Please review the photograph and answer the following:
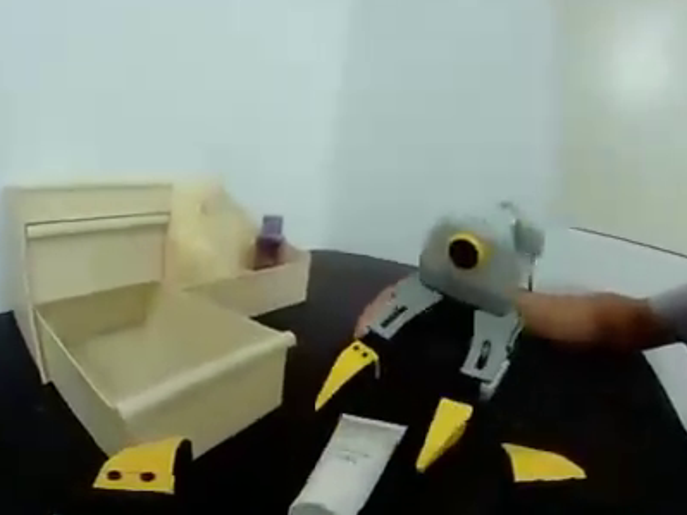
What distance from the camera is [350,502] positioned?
138 millimetres

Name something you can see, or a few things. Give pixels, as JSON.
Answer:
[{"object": "drawer", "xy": [162, 367]}]

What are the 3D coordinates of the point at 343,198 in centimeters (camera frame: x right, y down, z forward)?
(0.0, -14.1, 87.0)

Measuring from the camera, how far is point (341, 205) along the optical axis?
87.5 centimetres

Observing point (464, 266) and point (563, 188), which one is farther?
point (563, 188)

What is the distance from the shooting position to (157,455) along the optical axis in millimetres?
85

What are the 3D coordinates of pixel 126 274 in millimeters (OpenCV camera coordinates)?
(-176, 11, 259)

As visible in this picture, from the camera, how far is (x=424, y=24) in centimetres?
70.4

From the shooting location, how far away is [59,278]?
0.672 ft

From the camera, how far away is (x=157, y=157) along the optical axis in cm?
46.2

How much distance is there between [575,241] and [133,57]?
32.19 inches

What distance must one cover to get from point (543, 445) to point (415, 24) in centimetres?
84.7

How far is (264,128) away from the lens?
0.641 meters

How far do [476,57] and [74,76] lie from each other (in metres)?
0.737

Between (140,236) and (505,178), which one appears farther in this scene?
(505,178)

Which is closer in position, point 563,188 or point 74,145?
point 74,145

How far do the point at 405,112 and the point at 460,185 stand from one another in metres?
0.204

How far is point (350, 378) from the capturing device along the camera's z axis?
0.218 metres
